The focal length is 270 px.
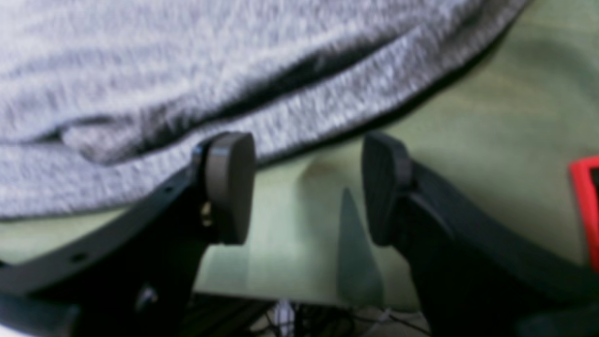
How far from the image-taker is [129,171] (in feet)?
0.569

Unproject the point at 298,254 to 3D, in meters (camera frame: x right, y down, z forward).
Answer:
(-0.001, 0.046, 0.144)

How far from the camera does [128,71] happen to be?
0.191 meters

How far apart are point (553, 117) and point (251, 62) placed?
0.161 m

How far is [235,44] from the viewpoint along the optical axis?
0.591 feet

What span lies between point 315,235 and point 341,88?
8.1cm

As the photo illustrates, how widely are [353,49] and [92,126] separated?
6.72 inches

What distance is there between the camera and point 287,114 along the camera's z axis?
0.504ft

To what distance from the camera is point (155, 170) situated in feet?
0.551

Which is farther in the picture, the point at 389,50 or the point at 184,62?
the point at 184,62

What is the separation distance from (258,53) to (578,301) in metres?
0.174

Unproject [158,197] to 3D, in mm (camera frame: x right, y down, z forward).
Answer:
(-39, 8, 76)

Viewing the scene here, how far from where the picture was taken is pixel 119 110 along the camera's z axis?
0.169 meters

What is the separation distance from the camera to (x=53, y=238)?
0.182 m

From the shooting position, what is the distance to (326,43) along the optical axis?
0.492ft

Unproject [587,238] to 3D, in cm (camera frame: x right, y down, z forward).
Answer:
(13.1, 3.2, 11.7)

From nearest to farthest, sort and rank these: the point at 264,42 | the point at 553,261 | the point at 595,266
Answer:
the point at 553,261 → the point at 595,266 → the point at 264,42

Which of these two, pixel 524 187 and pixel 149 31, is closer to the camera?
pixel 524 187

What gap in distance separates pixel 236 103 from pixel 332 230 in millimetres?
90

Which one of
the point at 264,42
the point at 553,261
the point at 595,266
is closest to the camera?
the point at 553,261

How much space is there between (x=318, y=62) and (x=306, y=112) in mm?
29

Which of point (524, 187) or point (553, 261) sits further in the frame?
point (524, 187)

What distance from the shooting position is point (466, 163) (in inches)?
5.29
